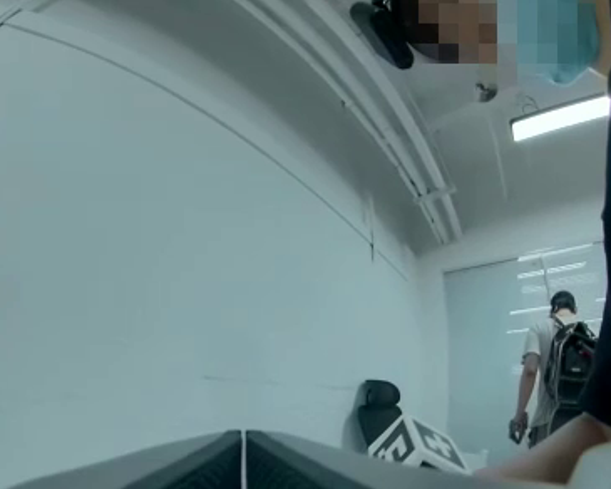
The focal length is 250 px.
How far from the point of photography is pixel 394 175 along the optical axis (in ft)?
10.985

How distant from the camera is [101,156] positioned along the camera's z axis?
642 millimetres

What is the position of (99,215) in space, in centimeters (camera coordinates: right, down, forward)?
(-57.7, -11.6, 58.9)

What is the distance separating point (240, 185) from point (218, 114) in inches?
15.04

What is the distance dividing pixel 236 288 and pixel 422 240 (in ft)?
9.400

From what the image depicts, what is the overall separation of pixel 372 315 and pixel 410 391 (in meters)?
1.022

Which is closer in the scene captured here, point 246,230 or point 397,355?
point 246,230

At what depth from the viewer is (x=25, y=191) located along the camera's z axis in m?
0.436

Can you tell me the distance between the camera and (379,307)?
1.843 m

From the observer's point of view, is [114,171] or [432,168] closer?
[114,171]

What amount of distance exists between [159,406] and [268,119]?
1516mm

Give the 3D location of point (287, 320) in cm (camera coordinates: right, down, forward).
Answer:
(-7.3, 32.4, 105.0)

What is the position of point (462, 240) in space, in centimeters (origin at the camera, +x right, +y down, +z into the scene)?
(183.1, -11.3, 288.4)

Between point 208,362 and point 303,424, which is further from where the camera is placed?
point 303,424

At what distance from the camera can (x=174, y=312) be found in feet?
2.226

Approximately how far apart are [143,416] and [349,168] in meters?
2.136

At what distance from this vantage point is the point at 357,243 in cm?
182.7

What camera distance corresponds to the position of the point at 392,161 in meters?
1.999

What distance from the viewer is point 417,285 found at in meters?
2.865

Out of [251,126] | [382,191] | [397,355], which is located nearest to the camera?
[251,126]

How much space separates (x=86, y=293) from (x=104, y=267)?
0.093m

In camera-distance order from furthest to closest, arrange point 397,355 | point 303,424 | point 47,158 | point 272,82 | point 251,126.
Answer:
1. point 397,355
2. point 272,82
3. point 251,126
4. point 303,424
5. point 47,158

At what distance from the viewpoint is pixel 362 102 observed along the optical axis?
1619mm
